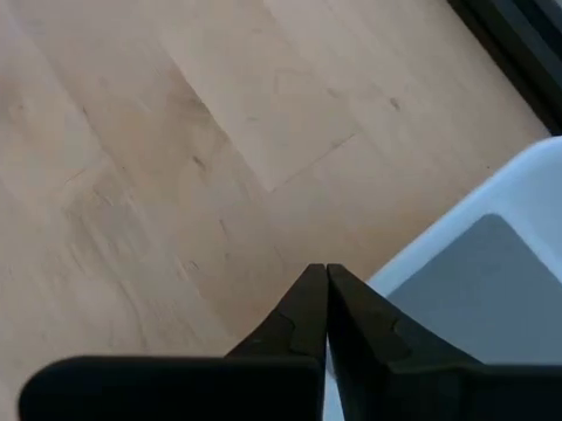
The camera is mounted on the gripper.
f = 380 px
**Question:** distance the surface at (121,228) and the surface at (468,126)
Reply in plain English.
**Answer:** It's about 15.0 cm.

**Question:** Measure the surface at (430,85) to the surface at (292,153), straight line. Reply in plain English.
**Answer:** That's roughly 6.3 cm.

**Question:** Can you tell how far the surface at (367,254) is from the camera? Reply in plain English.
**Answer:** Estimated at 15.3 cm.

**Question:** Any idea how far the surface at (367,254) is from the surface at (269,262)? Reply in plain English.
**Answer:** Best guess: 4.0 cm.

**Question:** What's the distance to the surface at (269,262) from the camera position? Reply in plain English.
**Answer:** The camera is 15.6 cm from the surface at (269,262).

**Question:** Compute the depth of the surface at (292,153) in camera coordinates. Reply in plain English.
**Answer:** Somewhere near 15.7 cm.

